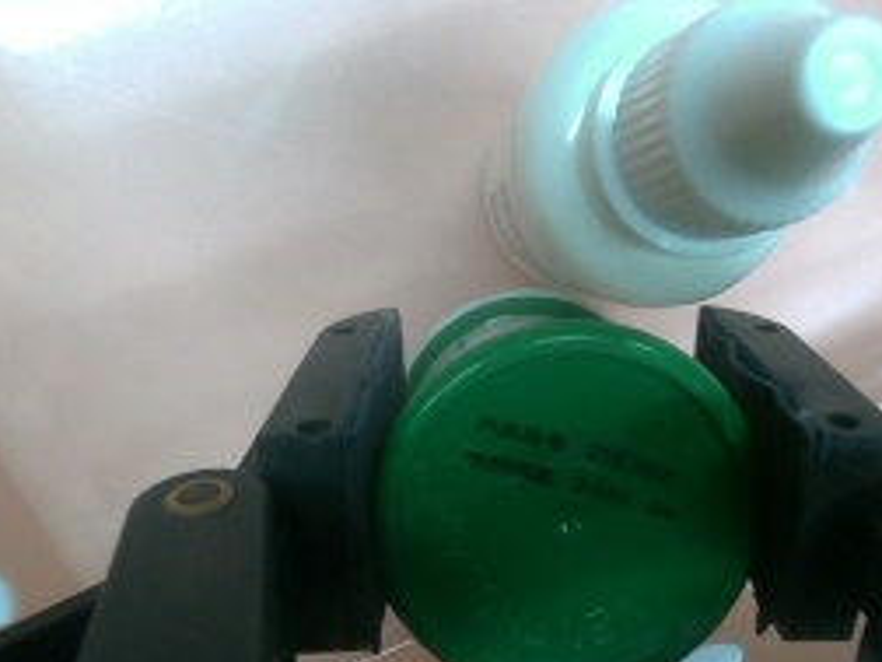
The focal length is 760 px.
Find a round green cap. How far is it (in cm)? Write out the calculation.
Position in the image: (561, 509)
Edge pixels: (379, 497), (743, 497)
Span in the image = 743 − 379 = 364 px
Physical span ≈ 3.7 cm
Depth = focal length × physical span ÷ span in the image = 760 × 3.7 ÷ 364 = 7.7 cm
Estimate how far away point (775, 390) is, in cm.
7.9
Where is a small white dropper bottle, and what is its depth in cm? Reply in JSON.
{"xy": [680, 148], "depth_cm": 5.4}
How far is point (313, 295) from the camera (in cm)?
12.5
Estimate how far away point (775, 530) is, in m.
0.076
